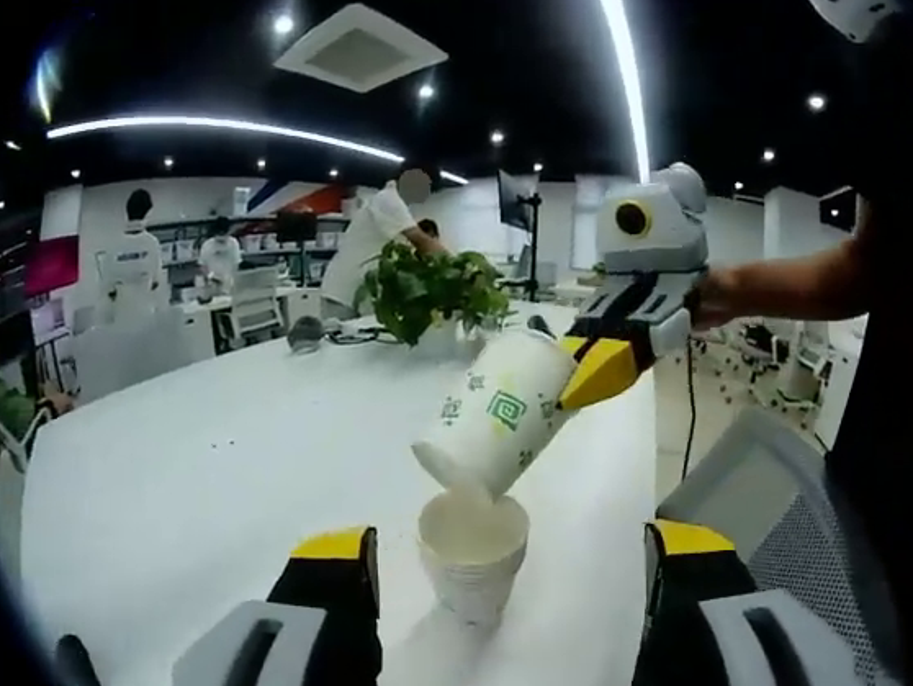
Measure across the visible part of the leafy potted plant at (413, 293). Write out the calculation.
Actual size ≈ 39.4 cm
Edge pixels: (359, 284), (508, 310)
Size in the image = √((508 − 359)² + (310 − 284)²) = 151 px
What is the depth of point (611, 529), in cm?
34.1
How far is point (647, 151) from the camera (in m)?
3.50
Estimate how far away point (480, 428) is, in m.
0.16
